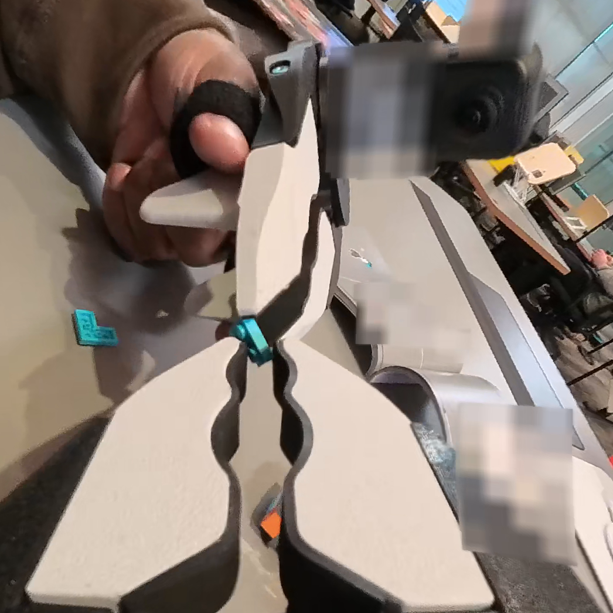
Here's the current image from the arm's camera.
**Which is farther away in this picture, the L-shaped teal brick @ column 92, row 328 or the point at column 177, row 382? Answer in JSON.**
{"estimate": "L-shaped teal brick @ column 92, row 328"}

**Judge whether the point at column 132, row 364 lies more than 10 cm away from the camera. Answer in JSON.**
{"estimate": true}

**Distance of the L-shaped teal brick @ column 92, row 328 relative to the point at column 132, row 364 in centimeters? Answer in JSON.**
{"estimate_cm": 2.3}

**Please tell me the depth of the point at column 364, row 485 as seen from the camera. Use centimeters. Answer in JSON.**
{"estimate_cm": 7.9}

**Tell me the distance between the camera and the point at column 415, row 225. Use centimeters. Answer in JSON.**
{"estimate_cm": 65.0}

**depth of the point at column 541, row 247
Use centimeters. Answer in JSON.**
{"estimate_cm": 252.7}

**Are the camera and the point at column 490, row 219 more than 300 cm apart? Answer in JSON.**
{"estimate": true}

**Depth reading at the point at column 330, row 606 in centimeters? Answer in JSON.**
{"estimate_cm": 6.6}

